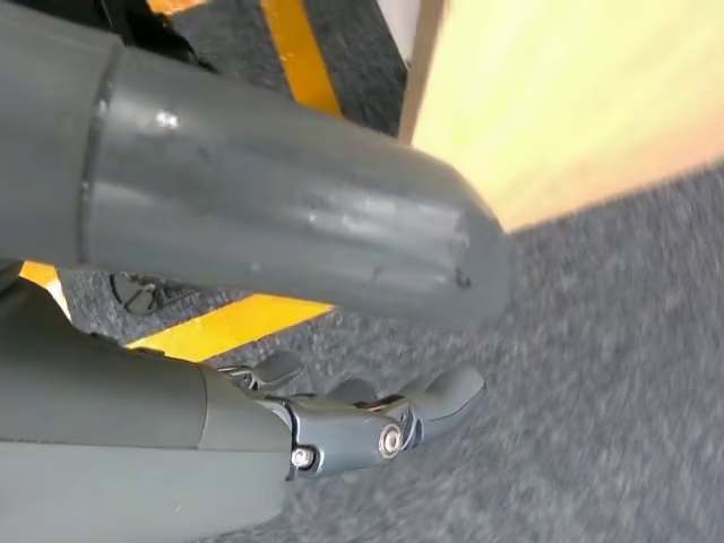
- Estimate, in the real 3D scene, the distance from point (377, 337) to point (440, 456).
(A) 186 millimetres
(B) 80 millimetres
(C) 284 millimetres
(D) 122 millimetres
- (A) 186 millimetres
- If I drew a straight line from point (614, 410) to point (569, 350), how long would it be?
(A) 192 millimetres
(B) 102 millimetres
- (B) 102 millimetres
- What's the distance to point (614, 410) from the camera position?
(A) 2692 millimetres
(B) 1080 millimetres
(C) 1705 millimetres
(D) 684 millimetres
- (D) 684 millimetres
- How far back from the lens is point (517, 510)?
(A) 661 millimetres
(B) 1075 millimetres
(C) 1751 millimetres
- (A) 661 millimetres
